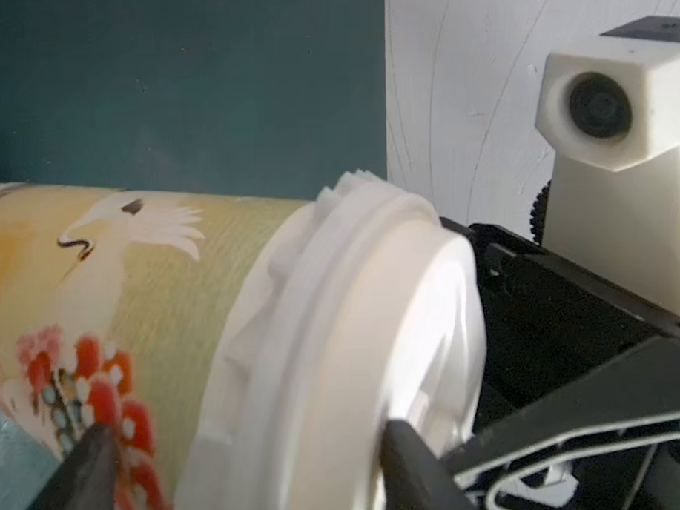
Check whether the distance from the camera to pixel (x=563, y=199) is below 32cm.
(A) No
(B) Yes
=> (B)
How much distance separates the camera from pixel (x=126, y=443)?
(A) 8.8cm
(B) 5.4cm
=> (A)
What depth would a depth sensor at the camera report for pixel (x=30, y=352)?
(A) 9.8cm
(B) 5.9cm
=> (A)
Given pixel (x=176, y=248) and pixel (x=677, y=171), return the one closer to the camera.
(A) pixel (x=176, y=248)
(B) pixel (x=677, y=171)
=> (A)
